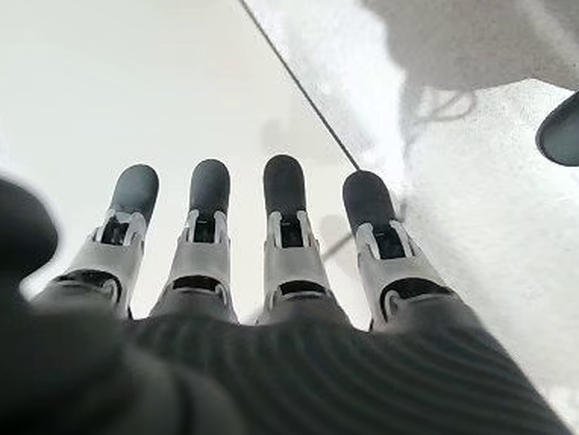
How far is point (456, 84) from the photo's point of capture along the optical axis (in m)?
0.504

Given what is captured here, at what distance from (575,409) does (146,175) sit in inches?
21.00

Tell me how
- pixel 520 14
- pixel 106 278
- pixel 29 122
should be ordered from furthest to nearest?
pixel 520 14 > pixel 29 122 > pixel 106 278

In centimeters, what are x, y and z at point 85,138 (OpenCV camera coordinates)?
(-10.0, -3.9, 20.6)

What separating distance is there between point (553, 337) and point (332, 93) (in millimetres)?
342

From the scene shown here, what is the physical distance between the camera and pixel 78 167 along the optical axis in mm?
193

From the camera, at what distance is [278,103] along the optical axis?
1.368 feet

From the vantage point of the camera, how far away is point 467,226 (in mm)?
523

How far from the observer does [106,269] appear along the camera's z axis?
0.098m

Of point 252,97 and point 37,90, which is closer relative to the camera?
point 37,90

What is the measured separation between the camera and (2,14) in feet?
0.663

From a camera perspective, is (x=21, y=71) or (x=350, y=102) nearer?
(x=21, y=71)

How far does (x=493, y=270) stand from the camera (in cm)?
51.9

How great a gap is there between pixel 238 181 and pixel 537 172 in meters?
0.340

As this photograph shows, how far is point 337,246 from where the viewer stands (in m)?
0.362

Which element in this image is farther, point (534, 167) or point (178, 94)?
point (534, 167)

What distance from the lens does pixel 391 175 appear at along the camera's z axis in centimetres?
54.3

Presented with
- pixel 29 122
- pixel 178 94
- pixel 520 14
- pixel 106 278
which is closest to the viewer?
pixel 106 278

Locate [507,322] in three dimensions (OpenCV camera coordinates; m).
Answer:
(0.222, 0.107, 0.523)

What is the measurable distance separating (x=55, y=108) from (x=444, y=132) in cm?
42.3

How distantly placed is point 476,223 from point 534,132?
10.6 cm

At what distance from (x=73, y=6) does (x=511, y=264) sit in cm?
47.5

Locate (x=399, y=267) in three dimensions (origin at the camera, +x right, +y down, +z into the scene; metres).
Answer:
(0.023, 0.011, 0.104)
